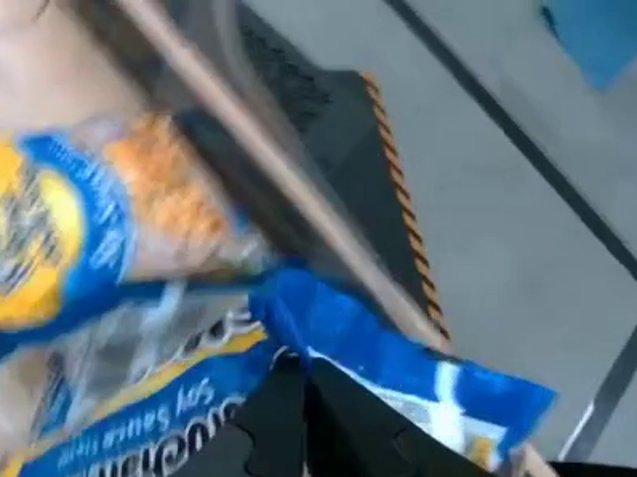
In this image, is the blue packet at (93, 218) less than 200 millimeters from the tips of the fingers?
yep
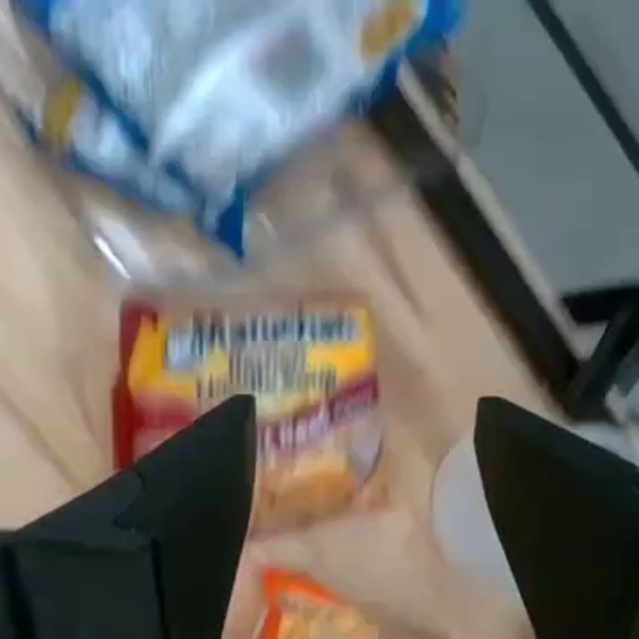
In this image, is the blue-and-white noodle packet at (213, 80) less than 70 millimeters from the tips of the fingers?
nope
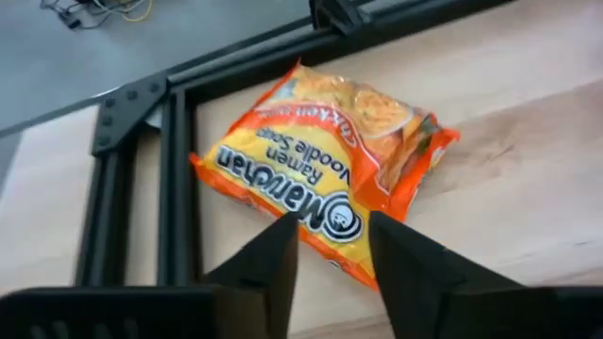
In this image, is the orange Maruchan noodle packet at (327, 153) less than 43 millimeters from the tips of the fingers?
nope
